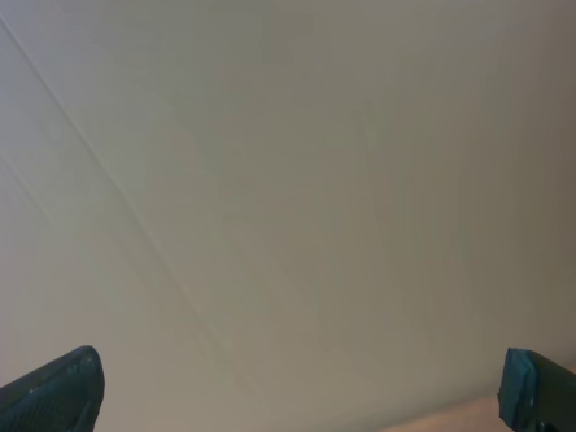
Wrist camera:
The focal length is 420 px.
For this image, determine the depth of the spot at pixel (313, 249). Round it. 46 cm.
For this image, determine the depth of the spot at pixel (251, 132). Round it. 42 cm.
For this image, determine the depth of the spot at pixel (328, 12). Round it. 37 cm.
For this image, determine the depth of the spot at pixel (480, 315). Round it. 46 cm.
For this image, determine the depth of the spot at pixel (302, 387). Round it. 53 cm.
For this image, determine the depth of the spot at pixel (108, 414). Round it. 59 cm.
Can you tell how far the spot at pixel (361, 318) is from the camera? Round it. 48 cm.
